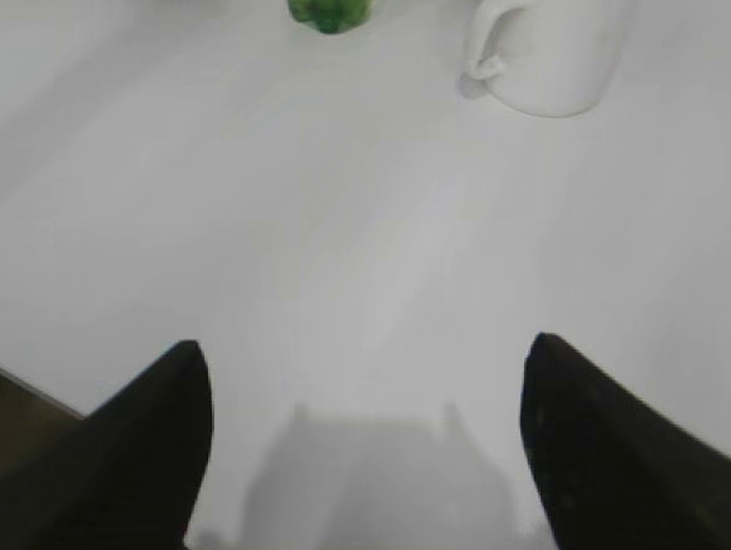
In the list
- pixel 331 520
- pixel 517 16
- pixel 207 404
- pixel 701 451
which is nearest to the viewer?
pixel 701 451

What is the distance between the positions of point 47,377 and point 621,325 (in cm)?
27.3

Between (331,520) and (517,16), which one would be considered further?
(517,16)

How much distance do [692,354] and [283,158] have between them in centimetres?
24.1

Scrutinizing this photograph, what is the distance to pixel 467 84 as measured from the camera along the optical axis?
407 mm

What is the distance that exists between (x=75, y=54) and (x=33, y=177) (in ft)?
0.346

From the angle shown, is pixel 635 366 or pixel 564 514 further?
pixel 635 366

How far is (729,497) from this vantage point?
6.9 cm

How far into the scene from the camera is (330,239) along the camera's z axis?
1.081ft

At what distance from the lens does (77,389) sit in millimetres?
277

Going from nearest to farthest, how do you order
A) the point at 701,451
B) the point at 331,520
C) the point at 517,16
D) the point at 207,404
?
the point at 701,451 → the point at 207,404 → the point at 331,520 → the point at 517,16

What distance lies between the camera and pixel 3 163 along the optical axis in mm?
344

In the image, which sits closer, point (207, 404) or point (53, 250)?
point (207, 404)

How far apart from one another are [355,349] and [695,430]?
16.0 cm

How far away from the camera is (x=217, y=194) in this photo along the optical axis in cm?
34.2

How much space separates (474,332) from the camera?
0.304 meters

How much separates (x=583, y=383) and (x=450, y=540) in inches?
7.04

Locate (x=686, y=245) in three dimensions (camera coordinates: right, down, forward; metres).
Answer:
(0.179, -0.016, 0.341)

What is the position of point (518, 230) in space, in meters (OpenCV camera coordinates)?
(0.085, -0.025, 0.340)

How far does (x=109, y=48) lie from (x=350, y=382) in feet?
0.918

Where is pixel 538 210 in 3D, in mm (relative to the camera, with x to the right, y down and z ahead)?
(99, -37, 349)

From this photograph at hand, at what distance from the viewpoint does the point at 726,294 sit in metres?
0.325

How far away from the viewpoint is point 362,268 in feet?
1.052
